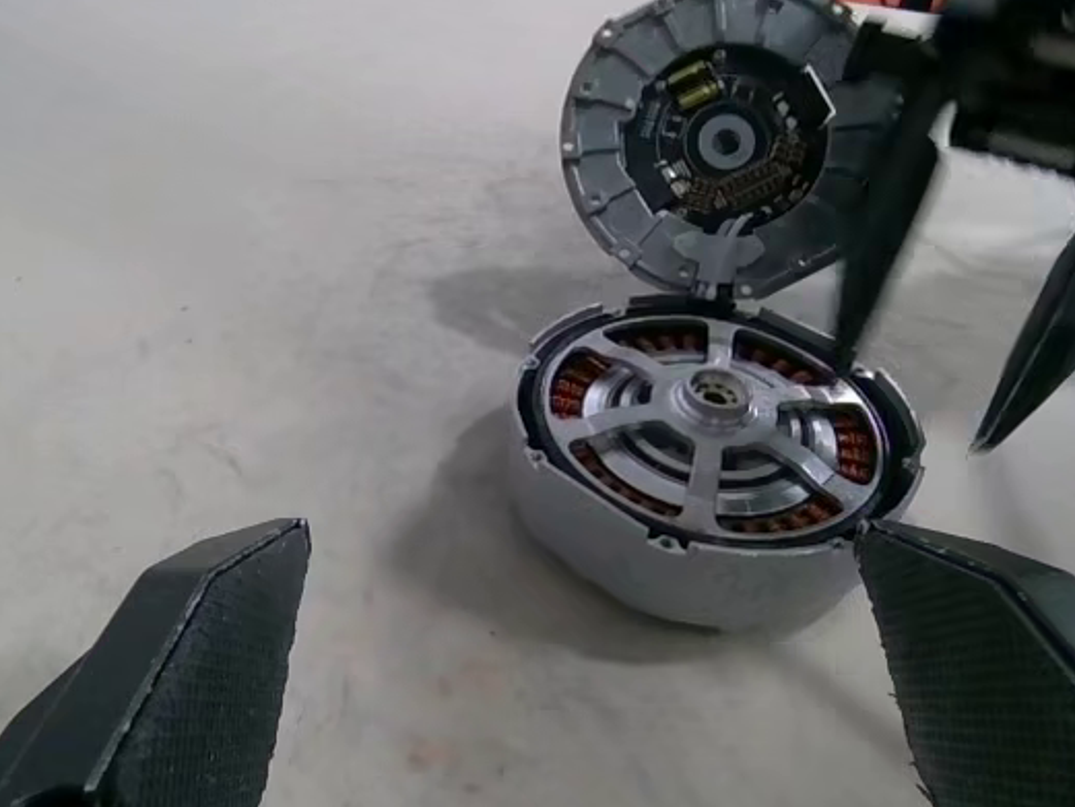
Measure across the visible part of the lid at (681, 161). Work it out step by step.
True size ≈ 6.8 cm
Endpoints: (578, 212), (845, 82)
Size in pixels = √((845 − 578)² + (212 − 82)²) = 297 px
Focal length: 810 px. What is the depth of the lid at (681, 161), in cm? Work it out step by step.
Distance from the camera = focal length × true size / size in pixels = 810 × 6.8 / 297 = 18.5 cm
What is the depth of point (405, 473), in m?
0.203
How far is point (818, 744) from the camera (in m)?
0.157
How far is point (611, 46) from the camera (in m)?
0.191
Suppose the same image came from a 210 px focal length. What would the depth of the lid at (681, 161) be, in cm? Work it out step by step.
Distance from the camera = focal length × true size / size in pixels = 210 × 6.8 / 297 = 4.8 cm
